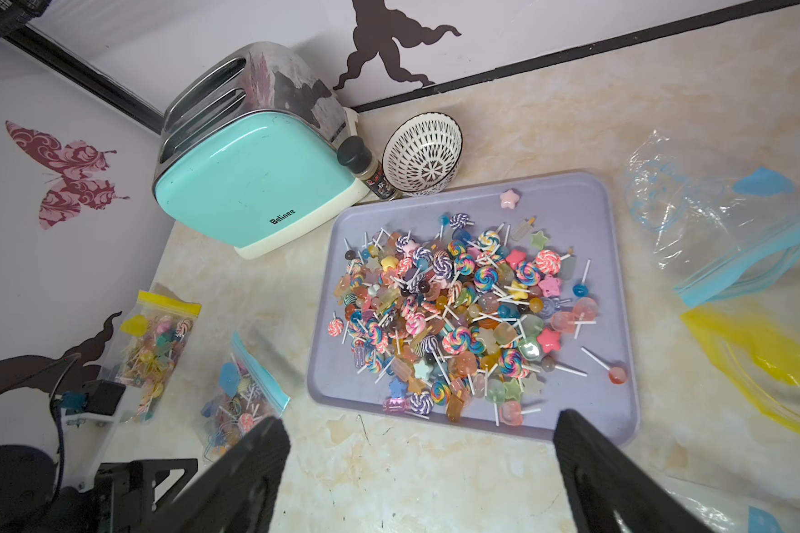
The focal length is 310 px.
1. does the tool need to go right to center on the tray located at (585, 199)
(yes/no)
Yes
2. Quick check: fingertips to the tray located at (585, 199), along the approach axis, how far? No need to be exact.
30 cm
